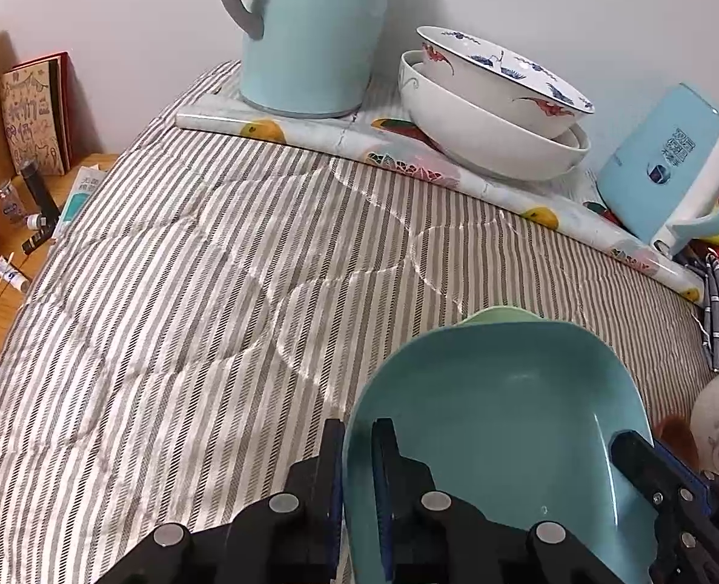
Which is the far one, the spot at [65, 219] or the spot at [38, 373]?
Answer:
As for the spot at [65, 219] and the spot at [38, 373], the farther away is the spot at [65, 219].
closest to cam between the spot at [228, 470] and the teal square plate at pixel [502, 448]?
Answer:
Looking at the spot at [228, 470] and the teal square plate at pixel [502, 448], the camera sits closer to the teal square plate at pixel [502, 448].
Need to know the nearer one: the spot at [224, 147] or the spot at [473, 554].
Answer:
Between the spot at [224, 147] and the spot at [473, 554], the one that comes first in depth is the spot at [473, 554].
